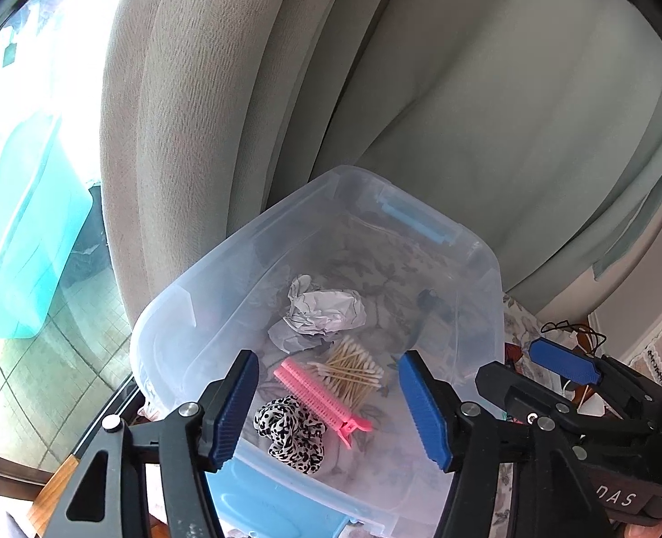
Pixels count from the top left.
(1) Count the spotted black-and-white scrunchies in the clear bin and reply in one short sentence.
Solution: There is one spotted scrunchie in the bin.
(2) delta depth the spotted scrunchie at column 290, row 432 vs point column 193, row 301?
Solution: 5.8 cm
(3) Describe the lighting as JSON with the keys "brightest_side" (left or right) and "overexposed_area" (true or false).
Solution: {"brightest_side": "left", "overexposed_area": true}
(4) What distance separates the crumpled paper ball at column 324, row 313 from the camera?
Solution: 27.6 cm
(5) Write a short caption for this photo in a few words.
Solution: Gripper above small items in a clear bin
